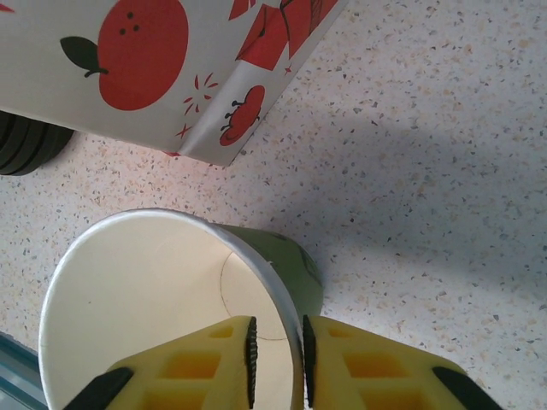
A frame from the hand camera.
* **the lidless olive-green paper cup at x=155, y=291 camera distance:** 14.9 cm
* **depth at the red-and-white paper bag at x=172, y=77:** 11.8 cm
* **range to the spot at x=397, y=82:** 18.0 cm
